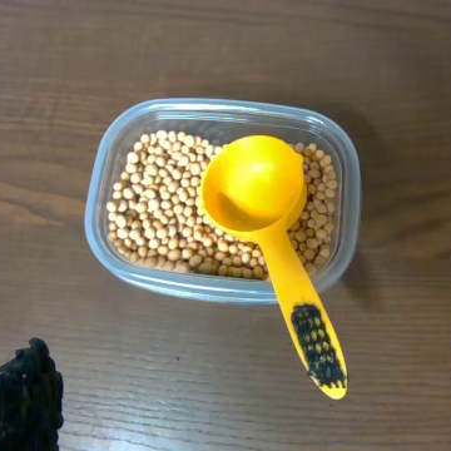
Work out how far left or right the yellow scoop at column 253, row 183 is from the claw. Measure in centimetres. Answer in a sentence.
Compared with the fingertips, the yellow scoop at column 253, row 183 sits off to the side by 0.4cm to the right.
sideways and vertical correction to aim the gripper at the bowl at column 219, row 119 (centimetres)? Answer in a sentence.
The sideways and vertical offset from the gripper's axis to the bowl at column 219, row 119 is 1.7cm to the left and 2.4cm up.
